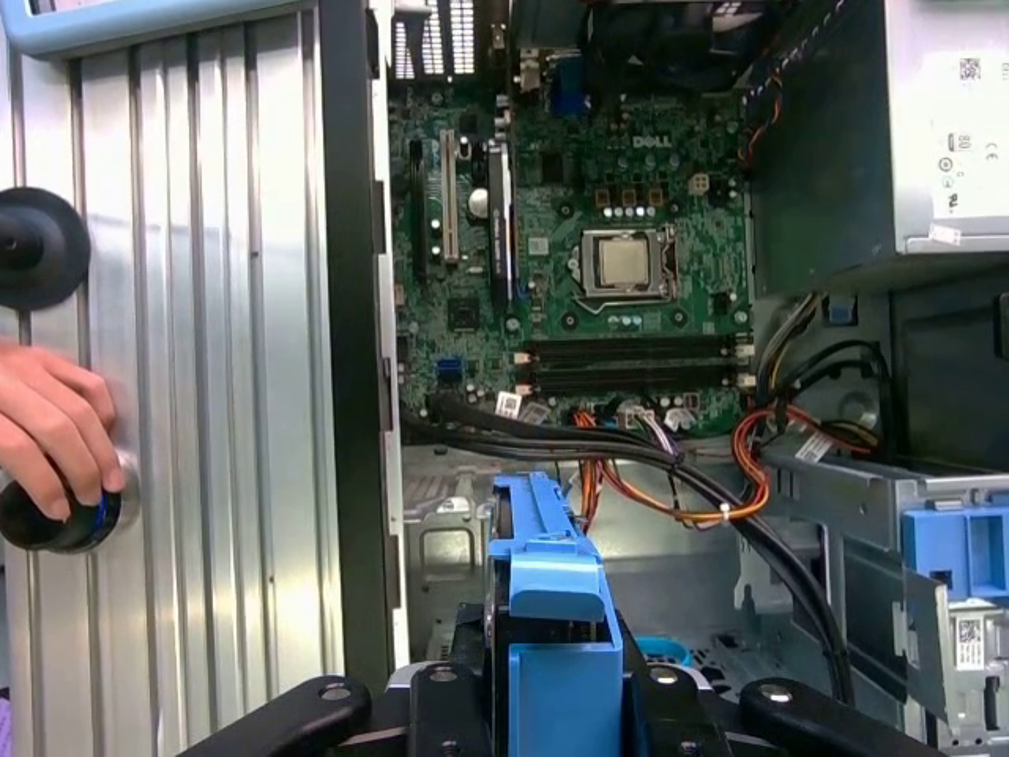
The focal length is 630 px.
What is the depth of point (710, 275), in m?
0.43
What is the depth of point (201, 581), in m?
0.43
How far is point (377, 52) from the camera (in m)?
0.27
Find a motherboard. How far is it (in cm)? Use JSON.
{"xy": [573, 272], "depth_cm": 41.9}
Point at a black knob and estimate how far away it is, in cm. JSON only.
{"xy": [43, 235], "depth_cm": 41.3}
